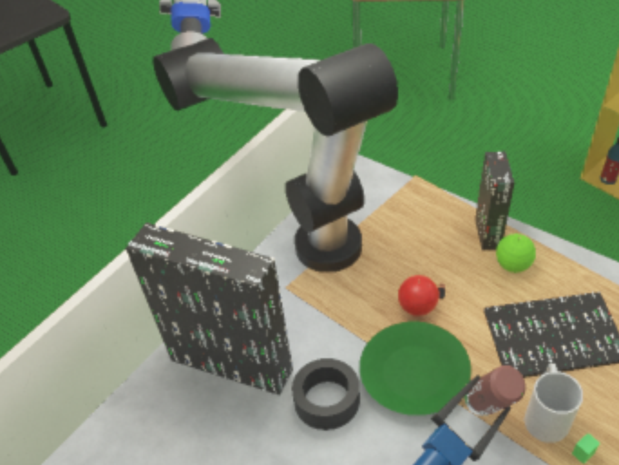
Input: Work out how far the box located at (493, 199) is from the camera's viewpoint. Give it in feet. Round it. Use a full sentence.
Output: From the viewpoint of this photo, the box located at (493, 199) is 4 ft away.
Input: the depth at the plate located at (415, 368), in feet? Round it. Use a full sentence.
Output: The range from the camera to the plate located at (415, 368) is 4 ft.
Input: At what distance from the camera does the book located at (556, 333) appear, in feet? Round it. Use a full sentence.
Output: The book located at (556, 333) is at a depth of 4 ft.
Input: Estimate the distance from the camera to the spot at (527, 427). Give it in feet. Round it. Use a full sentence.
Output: From the lens, the spot at (527, 427) is about 4 ft away.
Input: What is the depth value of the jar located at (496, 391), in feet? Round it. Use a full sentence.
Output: From where the picture was taken, the jar located at (496, 391) is about 3 ft away.
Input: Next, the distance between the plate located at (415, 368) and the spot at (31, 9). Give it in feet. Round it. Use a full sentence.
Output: In the real scene, the plate located at (415, 368) and the spot at (31, 9) are separated by 7 ft, point to point.
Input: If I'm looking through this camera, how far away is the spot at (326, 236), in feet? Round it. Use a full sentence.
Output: Along the camera's viewing axis, the spot at (326, 236) is 4 ft out.
